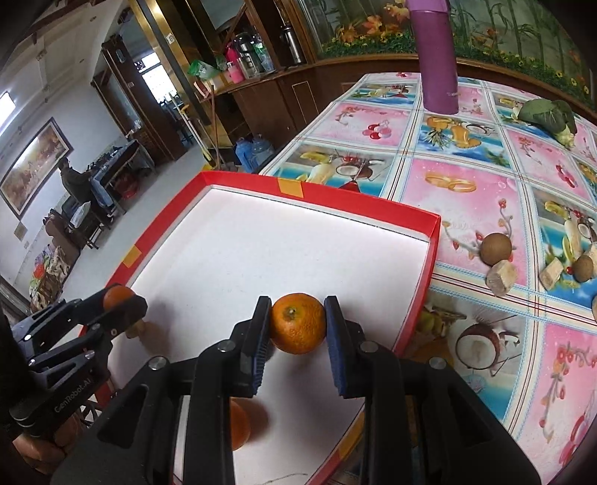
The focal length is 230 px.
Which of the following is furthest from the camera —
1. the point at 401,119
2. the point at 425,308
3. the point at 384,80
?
the point at 384,80

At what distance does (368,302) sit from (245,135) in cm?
217.5

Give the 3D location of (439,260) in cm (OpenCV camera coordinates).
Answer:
(10.4, 1.0, 14.3)

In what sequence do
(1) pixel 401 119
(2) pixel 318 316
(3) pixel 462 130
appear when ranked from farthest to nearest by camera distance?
(1) pixel 401 119, (3) pixel 462 130, (2) pixel 318 316

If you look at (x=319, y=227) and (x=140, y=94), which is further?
(x=140, y=94)

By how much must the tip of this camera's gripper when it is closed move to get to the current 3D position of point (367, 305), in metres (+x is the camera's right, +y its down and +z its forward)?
(0.044, 0.001, 0.009)

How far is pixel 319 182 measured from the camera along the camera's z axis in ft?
0.78

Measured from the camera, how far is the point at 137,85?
2120 millimetres

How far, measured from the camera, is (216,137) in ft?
6.09

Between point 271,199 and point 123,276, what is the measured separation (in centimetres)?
19.0

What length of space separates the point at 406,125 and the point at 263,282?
28.3cm

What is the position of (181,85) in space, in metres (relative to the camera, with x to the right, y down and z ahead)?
(-1.042, -1.465, 1.522)

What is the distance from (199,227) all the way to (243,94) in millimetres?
1477

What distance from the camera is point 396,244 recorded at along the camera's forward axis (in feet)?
0.52

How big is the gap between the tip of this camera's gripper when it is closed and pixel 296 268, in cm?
4.5

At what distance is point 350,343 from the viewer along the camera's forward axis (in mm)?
79

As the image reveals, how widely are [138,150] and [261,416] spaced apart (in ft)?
12.83

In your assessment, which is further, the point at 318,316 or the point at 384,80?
the point at 384,80

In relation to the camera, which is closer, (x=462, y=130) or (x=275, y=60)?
(x=462, y=130)

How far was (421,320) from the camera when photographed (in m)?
0.12

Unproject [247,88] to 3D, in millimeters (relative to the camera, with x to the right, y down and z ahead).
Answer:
(-313, -1032, 1226)

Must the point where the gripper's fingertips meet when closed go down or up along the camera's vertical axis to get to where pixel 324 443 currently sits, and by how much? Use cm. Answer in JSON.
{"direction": "down", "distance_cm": 7.5}

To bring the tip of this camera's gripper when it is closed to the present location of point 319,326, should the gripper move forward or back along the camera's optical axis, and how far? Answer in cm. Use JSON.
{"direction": "back", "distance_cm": 2.4}

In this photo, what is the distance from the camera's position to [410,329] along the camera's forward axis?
0.329 ft

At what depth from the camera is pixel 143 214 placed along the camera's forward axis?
2.31 metres

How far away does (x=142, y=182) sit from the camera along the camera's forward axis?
318.9 cm

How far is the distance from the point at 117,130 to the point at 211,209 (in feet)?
16.76
